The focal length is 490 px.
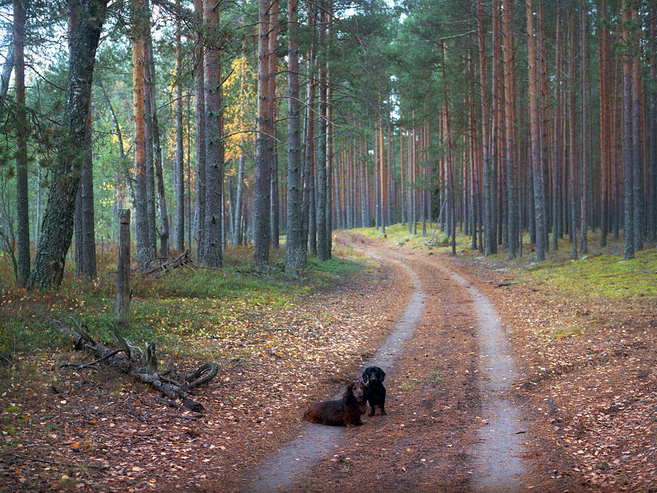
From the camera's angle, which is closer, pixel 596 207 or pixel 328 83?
pixel 328 83

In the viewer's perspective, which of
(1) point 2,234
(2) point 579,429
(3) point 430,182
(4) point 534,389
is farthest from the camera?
(3) point 430,182

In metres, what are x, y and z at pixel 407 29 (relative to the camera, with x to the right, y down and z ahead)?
(4.72, -13.05, 29.53)

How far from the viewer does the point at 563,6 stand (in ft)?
86.1

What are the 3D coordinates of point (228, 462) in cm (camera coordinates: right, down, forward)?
(-106, 227, 516)

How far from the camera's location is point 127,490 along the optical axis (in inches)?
171

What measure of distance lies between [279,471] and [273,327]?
583 cm

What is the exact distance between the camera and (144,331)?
334 inches

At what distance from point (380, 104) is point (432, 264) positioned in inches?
452

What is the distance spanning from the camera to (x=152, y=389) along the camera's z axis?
6.55 m

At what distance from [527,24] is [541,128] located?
5.86 metres

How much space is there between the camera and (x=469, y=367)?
29.1 feet

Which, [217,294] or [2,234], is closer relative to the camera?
[2,234]

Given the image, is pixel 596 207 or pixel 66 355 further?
pixel 596 207

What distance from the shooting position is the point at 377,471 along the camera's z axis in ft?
16.2

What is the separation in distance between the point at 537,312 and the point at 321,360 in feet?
23.9

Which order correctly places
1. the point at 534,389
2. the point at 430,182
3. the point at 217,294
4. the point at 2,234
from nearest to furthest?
1. the point at 534,389
2. the point at 2,234
3. the point at 217,294
4. the point at 430,182

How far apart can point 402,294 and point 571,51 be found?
18150 millimetres

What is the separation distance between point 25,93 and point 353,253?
22929 millimetres

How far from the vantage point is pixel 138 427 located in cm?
557

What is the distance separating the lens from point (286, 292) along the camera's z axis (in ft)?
48.8

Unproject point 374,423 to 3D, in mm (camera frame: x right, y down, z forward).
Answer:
(602, 2318, 6445)

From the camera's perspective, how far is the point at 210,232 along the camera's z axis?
15453 millimetres
